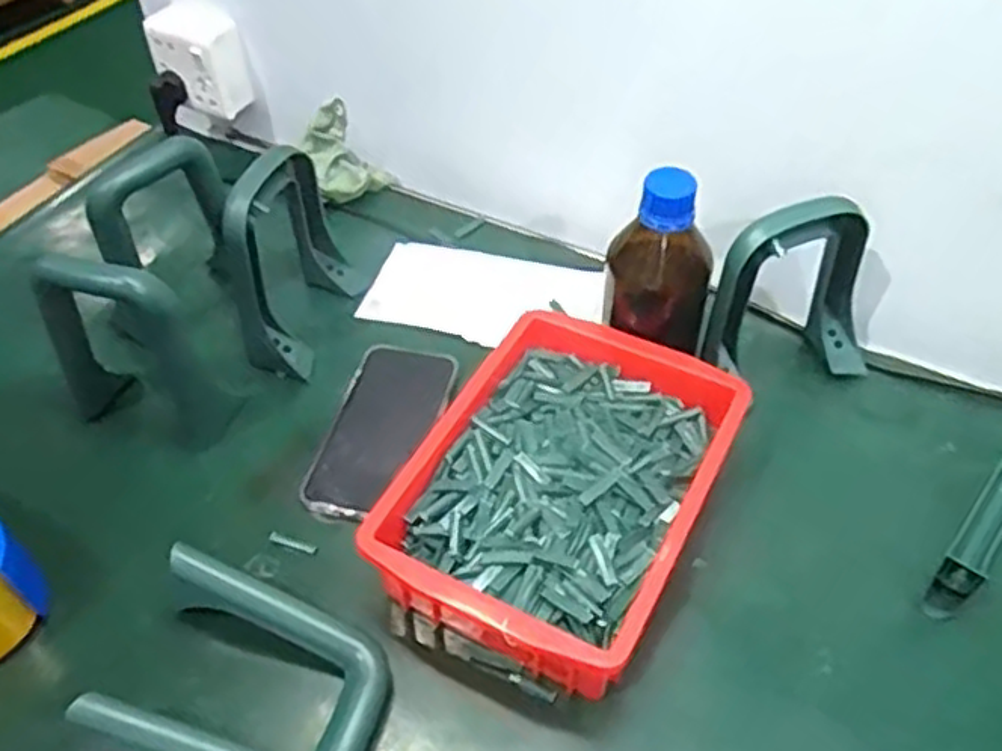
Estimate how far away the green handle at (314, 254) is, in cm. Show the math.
Endpoints: (259, 156), (311, 373)
Actual size ~ 18.1 cm
Size in pixels = sqrt((311 - 259)**2 + (373 - 156)**2) = 223 px
Focal length ~ 900 px
Depth = focal length * actual size / size in pixels = 900 * 18.1 / 223 = 73.0 cm
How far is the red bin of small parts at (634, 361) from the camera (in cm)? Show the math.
Endpoints: (615, 328), (460, 655)
Actual size ~ 24.9 cm
Size in pixels = sqrt((615 - 460)**2 + (655 - 328)**2) = 362 px
Depth = focal length * actual size / size in pixels = 900 * 24.9 / 362 = 61.9 cm
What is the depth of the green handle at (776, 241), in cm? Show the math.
Endpoints: (835, 196), (835, 375)
Actual size ~ 13.5 cm
Size in pixels = 375 - 196 = 179 px
Depth = focal length * actual size / size in pixels = 900 * 13.5 / 179 = 67.9 cm
